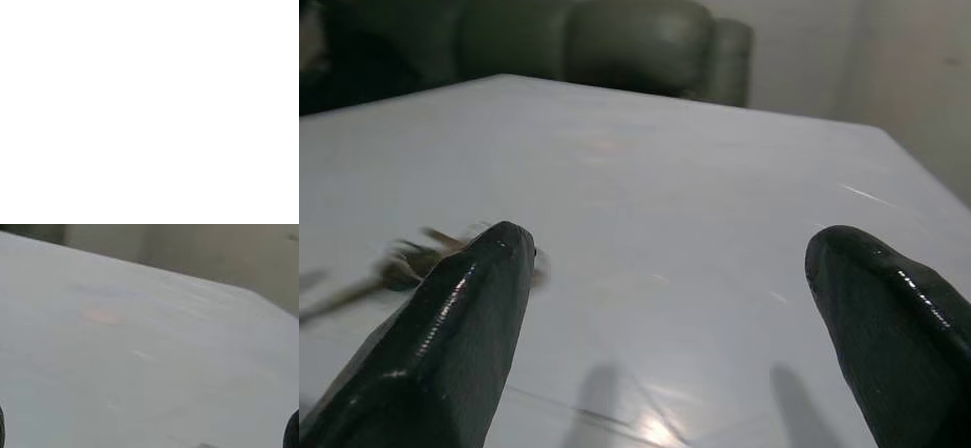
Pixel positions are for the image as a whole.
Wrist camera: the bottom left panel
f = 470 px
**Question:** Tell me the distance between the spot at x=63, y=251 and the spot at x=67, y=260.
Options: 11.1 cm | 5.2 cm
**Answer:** 5.2 cm

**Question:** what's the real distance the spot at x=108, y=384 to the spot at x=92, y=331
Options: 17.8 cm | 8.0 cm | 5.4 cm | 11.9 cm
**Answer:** 11.9 cm

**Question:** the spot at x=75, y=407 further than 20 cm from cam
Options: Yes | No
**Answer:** Yes

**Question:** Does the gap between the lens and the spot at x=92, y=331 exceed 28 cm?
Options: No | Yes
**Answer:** Yes

